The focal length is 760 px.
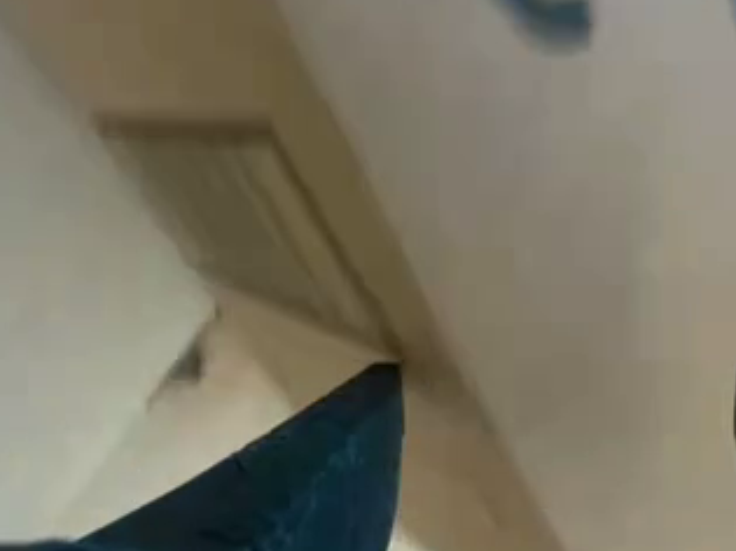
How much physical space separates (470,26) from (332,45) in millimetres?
19

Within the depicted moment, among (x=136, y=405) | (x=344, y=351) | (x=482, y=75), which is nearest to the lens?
(x=482, y=75)

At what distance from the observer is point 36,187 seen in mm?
154

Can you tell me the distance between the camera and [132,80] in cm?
12.1

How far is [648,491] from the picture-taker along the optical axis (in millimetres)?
125

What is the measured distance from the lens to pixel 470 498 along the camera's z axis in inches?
5.03

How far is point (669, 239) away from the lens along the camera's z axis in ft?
0.38

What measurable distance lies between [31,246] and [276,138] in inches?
3.09

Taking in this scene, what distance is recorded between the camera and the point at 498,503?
0.12 metres

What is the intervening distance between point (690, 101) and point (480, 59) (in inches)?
1.72

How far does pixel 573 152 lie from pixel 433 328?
0.104 ft

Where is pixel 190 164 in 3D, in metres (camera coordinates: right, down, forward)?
(-0.028, -0.018, 0.126)

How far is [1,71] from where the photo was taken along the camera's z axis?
0.15 m

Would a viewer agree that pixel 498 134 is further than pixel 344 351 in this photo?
No

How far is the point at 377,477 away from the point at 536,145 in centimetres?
4.7

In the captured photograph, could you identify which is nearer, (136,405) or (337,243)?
(337,243)

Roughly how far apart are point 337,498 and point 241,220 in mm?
59

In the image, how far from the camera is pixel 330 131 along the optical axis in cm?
8.8

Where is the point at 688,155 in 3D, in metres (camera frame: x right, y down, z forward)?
(0.052, -0.019, 0.116)

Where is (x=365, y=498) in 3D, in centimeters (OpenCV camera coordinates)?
(0.0, 2.5, 8.7)

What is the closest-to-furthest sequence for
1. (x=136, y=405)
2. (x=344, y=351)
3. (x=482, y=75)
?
(x=482, y=75), (x=344, y=351), (x=136, y=405)

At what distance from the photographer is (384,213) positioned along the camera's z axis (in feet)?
0.30
